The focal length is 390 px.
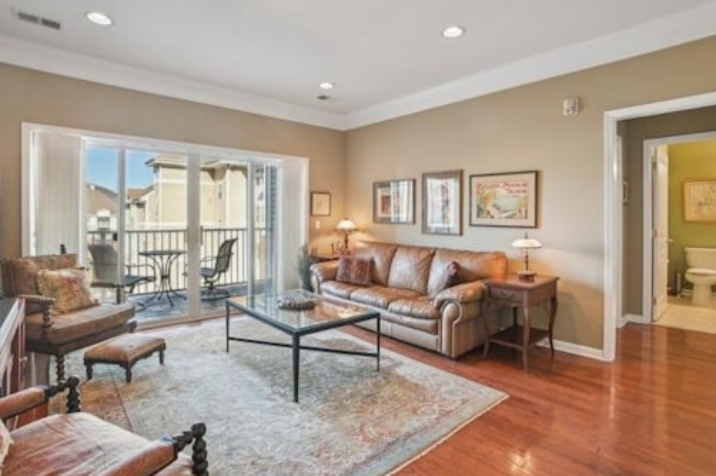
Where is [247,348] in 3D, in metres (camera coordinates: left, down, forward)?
(1.08, 1.07, 3.90)

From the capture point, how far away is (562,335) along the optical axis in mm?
3859

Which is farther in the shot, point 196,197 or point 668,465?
point 196,197

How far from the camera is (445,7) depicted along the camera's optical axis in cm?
289

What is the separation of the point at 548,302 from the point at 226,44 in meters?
3.96

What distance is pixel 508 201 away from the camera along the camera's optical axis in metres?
4.20

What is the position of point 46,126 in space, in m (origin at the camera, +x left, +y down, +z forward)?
(3.00, -1.09, 3.82)

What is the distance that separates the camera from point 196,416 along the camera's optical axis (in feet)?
8.62

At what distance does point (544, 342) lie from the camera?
3989 mm

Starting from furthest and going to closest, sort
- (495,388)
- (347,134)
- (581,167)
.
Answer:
(347,134) > (581,167) > (495,388)

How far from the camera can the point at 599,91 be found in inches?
137

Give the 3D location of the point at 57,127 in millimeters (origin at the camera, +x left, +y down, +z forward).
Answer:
(2939, -1092, 3881)

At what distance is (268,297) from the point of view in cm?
402

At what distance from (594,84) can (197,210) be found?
14.7 ft

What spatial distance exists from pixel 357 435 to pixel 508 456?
87cm

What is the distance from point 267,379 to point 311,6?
291cm

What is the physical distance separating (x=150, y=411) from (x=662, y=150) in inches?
256

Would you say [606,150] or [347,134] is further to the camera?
[347,134]

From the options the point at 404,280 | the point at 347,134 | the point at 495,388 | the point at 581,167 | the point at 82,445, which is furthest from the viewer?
the point at 347,134

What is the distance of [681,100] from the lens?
304 centimetres

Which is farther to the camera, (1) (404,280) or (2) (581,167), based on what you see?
(1) (404,280)

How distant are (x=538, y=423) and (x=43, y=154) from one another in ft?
15.9

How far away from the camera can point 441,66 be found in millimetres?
4053
